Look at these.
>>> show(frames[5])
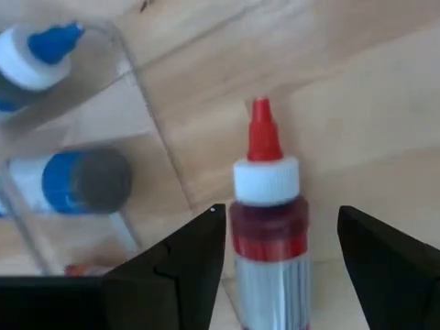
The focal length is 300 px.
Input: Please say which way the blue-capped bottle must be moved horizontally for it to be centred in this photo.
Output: Right
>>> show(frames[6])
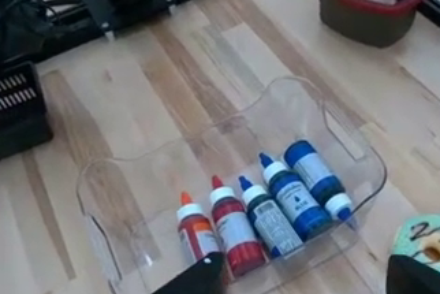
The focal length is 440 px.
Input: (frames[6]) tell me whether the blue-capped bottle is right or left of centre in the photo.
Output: Right
